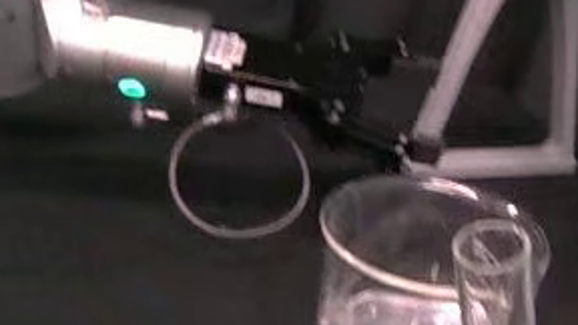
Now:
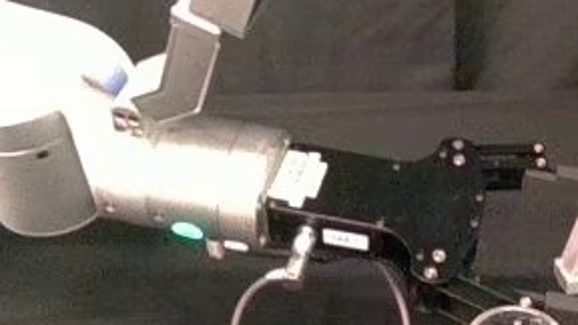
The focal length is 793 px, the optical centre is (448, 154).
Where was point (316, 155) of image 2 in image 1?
[235, 35]
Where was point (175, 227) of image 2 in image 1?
[121, 84]
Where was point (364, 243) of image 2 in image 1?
[278, 100]
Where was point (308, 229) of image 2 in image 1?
[235, 87]
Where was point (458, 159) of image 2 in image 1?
[344, 46]
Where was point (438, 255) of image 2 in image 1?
[339, 106]
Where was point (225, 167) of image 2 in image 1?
[168, 36]
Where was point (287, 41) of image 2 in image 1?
out of view
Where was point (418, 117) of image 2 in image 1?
hidden
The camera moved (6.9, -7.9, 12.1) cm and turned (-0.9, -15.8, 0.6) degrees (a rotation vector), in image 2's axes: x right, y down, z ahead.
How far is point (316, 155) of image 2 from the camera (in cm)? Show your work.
In image 1: (235, 35)
Lens distortion: small
Corrected for the turn = (235, 35) rotated by (0.9, 15.8, -0.6) degrees = (457, 28)
Shift in x = 457 - 316 = 141 px
Pixels from centre = 457 - 448 = 9 px
Depth = (focal length * move right - pixels from centre * move ahead) / shift = (793 * 6.9 - 9 * 12.1) / 141 = (5471.7 - 108.9) / 141 = 5362.8 / 141 = 38.0 cm
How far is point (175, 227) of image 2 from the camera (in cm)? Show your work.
In image 1: (121, 84)
Lens distortion: small
Corrected for the turn = (121, 84) rotated by (0.9, 15.8, -0.6) degrees = (355, 79)
Shift in x = 355 - 175 = 180 px
Pixels from centre = 355 - 448 = -93 px
Depth = (focal length * move right - pixels from centre * move ahead) / shift = (793 * 6.9 - (-93) * 12.1) / 180 = (5471.7 - (-1125.3)) / 180 = 6597 / 180 = 36.6 cm
